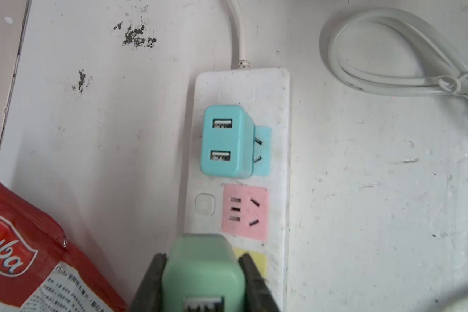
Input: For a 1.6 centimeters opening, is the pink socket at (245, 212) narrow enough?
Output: No
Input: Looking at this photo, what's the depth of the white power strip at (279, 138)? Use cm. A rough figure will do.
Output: 18 centimeters
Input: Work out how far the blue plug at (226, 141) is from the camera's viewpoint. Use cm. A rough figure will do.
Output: 14 centimeters
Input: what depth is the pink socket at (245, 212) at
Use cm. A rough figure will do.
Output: 18 centimeters
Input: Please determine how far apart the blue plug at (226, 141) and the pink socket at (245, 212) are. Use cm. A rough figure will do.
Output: 6 centimeters
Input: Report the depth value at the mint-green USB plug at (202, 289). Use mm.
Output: 72 millimeters
